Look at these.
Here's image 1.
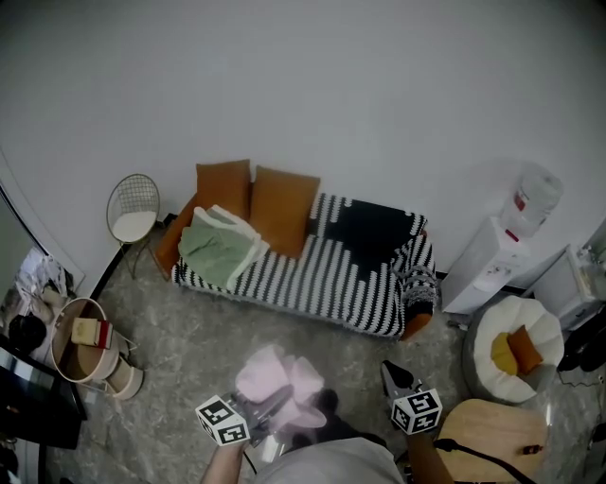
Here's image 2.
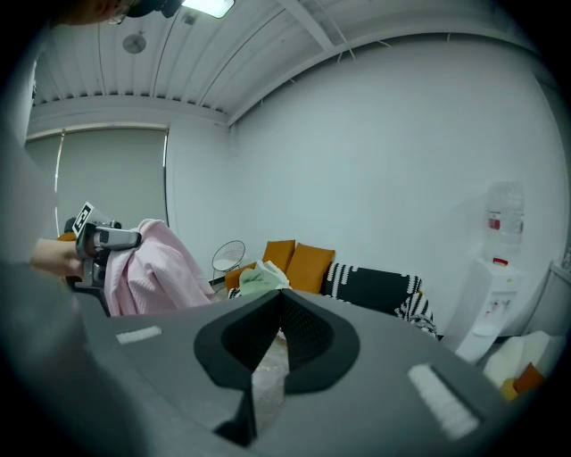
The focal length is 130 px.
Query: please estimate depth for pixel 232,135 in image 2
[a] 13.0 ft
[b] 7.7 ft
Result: b
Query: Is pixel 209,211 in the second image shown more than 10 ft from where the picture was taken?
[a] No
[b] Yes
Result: a
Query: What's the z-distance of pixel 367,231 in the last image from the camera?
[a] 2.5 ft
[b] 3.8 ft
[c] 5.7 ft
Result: b
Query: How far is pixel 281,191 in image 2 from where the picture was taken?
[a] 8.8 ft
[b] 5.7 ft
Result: b
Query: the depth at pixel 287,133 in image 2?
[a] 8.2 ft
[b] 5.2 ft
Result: b
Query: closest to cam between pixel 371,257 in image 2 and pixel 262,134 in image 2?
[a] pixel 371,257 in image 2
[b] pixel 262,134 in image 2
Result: a
